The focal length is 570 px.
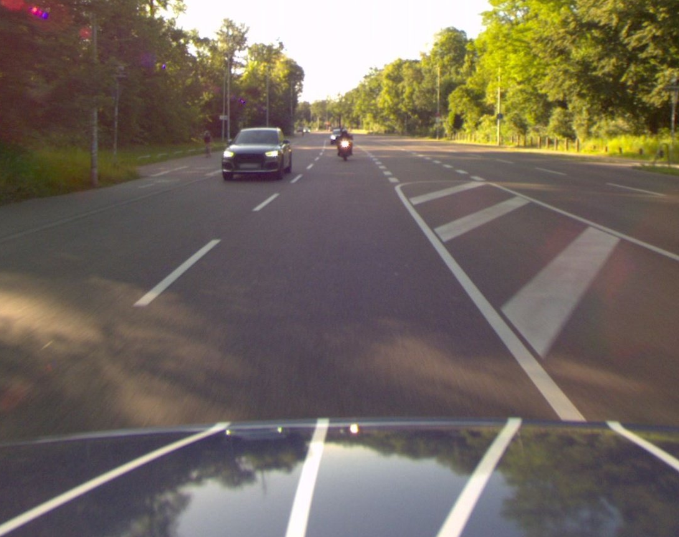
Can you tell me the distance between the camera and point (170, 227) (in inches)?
388

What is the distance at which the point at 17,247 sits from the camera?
827 cm

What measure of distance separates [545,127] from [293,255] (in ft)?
151

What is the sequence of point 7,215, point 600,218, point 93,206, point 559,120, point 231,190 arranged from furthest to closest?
point 559,120 → point 231,190 → point 93,206 → point 7,215 → point 600,218

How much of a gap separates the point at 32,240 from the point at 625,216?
10095 mm

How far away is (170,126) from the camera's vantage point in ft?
150

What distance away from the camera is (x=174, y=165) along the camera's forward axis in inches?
1038

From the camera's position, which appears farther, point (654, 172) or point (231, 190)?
point (654, 172)

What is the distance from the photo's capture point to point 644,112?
1407 inches

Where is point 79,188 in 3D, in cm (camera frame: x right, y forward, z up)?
(-713, 1520, 218)

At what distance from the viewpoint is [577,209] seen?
11469 mm

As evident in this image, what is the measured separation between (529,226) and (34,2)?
10580mm

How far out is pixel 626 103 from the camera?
3464cm

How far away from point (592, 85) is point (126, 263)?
1404 inches

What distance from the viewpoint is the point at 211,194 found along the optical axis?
14.7 m

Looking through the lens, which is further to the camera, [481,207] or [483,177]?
[483,177]

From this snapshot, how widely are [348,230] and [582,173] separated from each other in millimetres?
12613

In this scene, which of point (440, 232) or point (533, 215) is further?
point (533, 215)

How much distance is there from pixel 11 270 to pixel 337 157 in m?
24.1

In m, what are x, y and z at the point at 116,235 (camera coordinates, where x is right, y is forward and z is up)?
(-3.63, 9.17, 0.55)

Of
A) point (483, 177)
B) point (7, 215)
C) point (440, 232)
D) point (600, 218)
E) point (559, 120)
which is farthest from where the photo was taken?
point (559, 120)

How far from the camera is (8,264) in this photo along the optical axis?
7.33 m

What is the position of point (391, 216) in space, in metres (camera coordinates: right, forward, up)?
(0.97, 10.84, 1.02)
